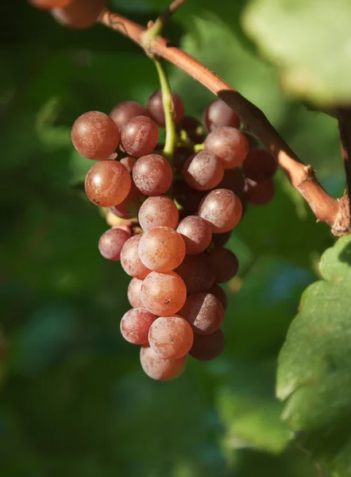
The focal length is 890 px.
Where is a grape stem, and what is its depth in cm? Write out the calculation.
Position in the image: (167, 112)
Opposite edges: (157, 57), (171, 164)
Size in pixels = √((171 − 157)² + (164 − 57)²) = 108 px
Physical size ≈ 3.8 cm
Distance from the camera = focal length × physical size ÷ size in pixels = 890 × 3.8 ÷ 108 = 31.3 cm
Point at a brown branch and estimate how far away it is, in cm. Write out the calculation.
Position in the image: (245, 114)
Opposite edges: (105, 12), (348, 224)
Size in pixels = √((348 − 105)² + (224 − 12)²) = 322 px
Physical size ≈ 10.7 cm
Distance from the camera = focal length × physical size ÷ size in pixels = 890 × 10.7 ÷ 322 = 29.6 cm
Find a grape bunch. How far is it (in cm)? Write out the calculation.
Position in the image: (171, 219)
Opposite edges: (160, 90), (179, 374)
Size in pixels = √((179 − 160)² + (374 − 90)²) = 285 px
Physical size ≈ 9.7 cm
Distance from the camera = focal length × physical size ÷ size in pixels = 890 × 9.7 ÷ 285 = 30.3 cm
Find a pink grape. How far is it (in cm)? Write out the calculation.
Position in the image: (160, 365)
Opposite edges: (140, 358), (181, 372)
Size in pixels = √((181 − 140)² + (372 − 358)²) = 43 px
Physical size ≈ 1.5 cm
Distance from the camera = focal length × physical size ÷ size in pixels = 890 × 1.5 ÷ 43 = 31.0 cm
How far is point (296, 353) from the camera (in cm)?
29.9
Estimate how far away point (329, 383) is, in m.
0.294
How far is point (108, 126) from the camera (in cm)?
29.8
